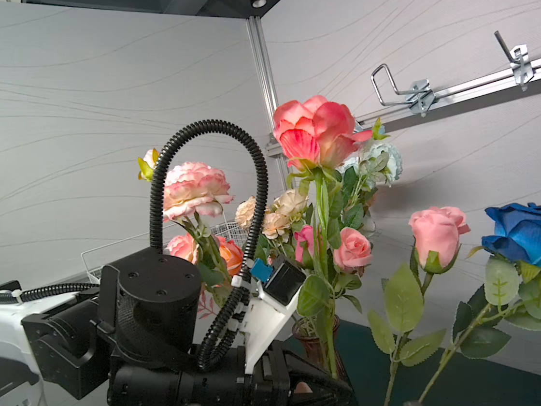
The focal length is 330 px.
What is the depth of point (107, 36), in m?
0.776
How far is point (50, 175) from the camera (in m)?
0.703
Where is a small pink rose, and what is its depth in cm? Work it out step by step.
Position in the image: (438, 229)
Edge pixels: (434, 207), (450, 266)
Size in the image = √((450 − 434)² + (266 − 207)²) = 61 px
Physical size ≈ 5.6 cm
Depth = focal length × physical size / size in the image = 330 × 5.6 / 61 = 30.3 cm
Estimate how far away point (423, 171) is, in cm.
75.1
